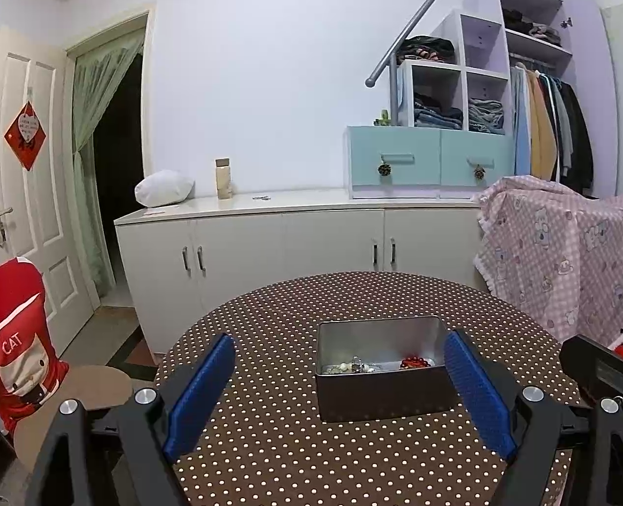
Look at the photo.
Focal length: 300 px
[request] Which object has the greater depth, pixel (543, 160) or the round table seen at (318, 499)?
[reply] pixel (543, 160)
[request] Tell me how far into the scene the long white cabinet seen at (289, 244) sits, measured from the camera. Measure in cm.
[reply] 112.6
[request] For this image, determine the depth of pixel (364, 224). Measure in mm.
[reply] 1093
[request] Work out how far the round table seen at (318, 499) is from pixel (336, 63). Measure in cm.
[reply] 160.8
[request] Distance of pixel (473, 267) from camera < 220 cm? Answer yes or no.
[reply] yes
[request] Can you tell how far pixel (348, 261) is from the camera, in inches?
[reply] 44.7
